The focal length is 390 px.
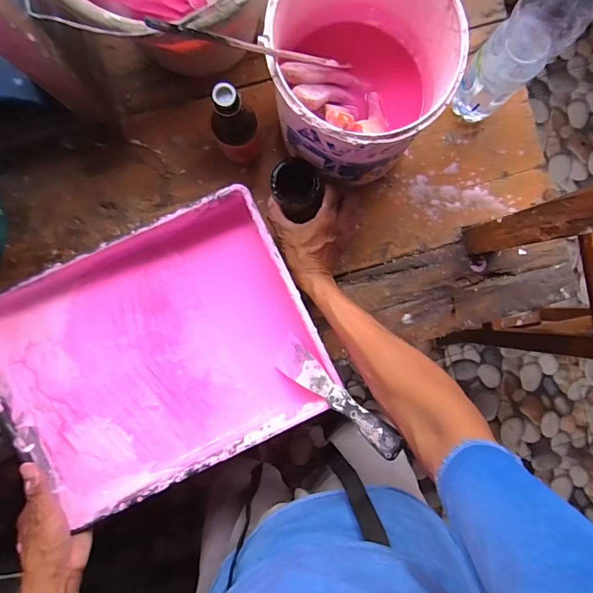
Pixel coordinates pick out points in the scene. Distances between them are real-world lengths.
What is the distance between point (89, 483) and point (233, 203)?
37.6 centimetres

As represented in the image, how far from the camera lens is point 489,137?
52.2cm

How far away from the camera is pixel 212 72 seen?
20.74 inches

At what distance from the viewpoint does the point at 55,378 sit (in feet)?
1.584

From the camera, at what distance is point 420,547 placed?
0.390m

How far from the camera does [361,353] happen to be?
39.4 centimetres

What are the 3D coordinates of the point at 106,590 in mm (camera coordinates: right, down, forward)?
(-502, 781, 1084)

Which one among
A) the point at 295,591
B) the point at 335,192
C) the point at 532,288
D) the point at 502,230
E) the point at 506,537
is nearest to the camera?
the point at 506,537

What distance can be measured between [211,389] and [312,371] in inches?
5.09

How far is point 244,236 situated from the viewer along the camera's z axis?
1.638ft

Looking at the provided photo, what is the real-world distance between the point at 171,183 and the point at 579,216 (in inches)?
18.53

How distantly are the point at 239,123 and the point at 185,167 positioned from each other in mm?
126

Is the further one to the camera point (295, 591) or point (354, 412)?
point (354, 412)

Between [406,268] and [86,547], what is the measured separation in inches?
19.69

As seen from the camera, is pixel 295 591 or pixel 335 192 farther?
pixel 335 192

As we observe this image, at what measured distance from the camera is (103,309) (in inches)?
19.51

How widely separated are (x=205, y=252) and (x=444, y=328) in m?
0.337

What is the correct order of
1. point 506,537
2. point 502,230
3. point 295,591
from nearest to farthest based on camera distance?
1. point 506,537
2. point 295,591
3. point 502,230

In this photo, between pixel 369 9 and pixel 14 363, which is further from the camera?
pixel 14 363

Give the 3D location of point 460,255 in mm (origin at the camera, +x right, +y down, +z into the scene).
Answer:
(230, -57, 525)

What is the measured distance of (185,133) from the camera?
0.527 m

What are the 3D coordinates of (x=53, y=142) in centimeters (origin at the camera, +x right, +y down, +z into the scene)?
(-31.5, -20.2, 53.2)

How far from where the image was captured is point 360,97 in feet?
1.469
